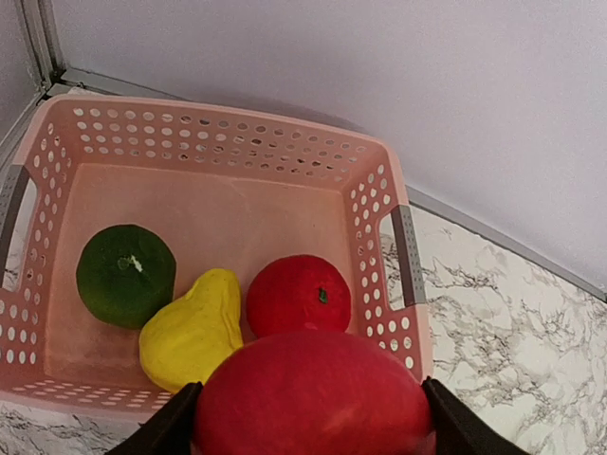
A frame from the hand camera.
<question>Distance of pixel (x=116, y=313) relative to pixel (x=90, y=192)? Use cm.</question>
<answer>Roughly 13.0 centimeters</answer>
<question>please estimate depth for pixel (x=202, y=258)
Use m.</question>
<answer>Roughly 0.256 meters</answer>
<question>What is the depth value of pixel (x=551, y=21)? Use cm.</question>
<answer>Roughly 16.8 centimeters</answer>
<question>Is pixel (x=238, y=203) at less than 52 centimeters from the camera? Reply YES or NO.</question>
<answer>YES</answer>
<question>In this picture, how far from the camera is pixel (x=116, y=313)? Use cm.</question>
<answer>Roughly 17.3 centimeters</answer>
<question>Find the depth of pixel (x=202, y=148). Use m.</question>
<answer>Roughly 0.256 meters</answer>
